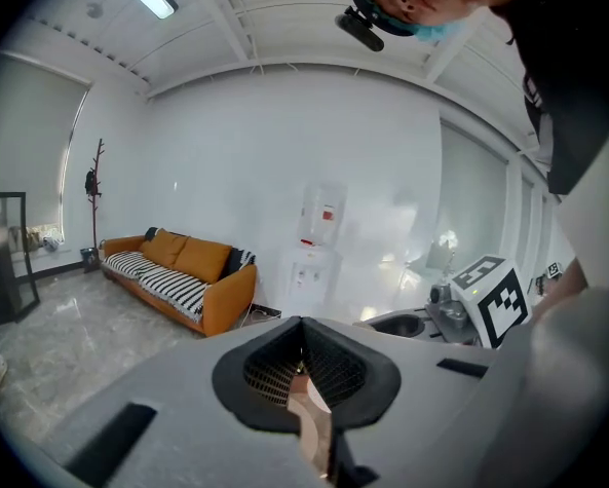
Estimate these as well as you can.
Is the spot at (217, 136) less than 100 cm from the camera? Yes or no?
no
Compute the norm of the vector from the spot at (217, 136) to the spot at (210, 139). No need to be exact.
approx. 10 cm
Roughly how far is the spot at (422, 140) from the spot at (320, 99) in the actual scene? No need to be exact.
approx. 108 cm
